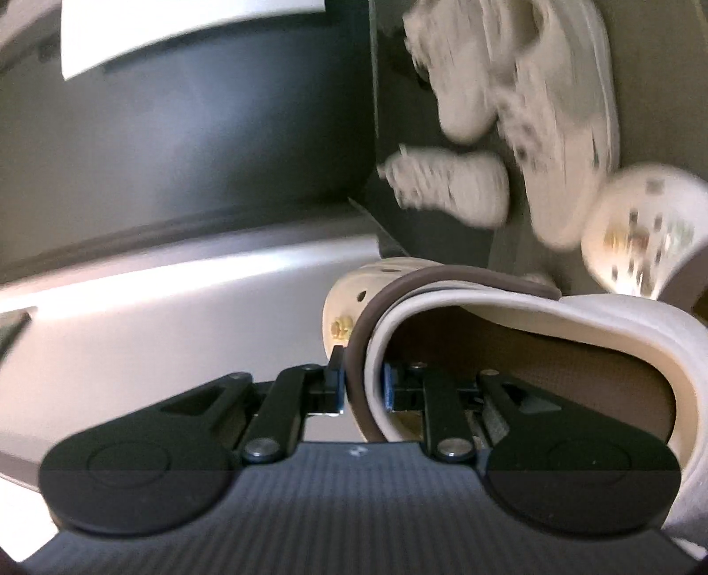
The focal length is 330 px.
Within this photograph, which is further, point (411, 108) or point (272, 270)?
point (272, 270)

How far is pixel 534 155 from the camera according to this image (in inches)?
9.90

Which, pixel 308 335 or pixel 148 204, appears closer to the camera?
pixel 308 335

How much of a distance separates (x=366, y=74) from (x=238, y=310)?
0.805 m

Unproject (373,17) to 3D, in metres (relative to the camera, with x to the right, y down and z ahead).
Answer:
(0.038, -0.778, 0.759)

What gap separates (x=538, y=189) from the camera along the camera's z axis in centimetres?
27.3

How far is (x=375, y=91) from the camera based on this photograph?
2.941ft

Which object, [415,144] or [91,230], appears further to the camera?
[91,230]

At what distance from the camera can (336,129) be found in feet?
3.231

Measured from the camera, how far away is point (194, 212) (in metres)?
1.033

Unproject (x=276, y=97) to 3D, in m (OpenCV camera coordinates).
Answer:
(-0.264, -0.565, 0.895)

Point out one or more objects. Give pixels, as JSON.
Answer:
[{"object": "cream clog", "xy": [508, 335]}]

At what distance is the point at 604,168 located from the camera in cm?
21.9

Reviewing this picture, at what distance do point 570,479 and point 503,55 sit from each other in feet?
1.036

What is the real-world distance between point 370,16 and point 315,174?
567 mm

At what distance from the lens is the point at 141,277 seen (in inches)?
34.87

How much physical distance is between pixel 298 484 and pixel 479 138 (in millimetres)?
498

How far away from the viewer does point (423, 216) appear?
2.371 ft
